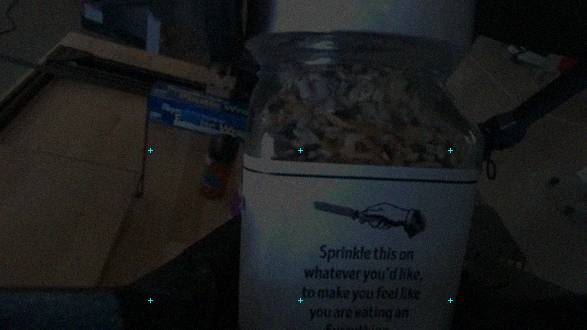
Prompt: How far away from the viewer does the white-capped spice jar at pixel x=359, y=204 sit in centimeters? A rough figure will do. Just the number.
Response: 6

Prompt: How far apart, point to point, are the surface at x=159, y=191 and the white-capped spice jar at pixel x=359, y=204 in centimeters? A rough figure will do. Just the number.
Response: 51

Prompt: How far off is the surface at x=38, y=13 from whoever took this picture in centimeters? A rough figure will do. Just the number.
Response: 231

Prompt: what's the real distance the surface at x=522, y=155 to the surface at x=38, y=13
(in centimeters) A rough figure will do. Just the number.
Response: 423

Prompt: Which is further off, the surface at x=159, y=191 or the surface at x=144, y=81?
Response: surface at x=144, y=81

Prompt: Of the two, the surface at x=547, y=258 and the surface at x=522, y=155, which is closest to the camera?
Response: surface at x=547, y=258

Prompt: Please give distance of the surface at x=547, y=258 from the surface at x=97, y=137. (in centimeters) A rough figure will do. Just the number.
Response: 261

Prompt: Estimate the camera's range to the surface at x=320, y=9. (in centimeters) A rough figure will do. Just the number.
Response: 6

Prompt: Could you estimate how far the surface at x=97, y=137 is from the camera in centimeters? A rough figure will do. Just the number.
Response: 55

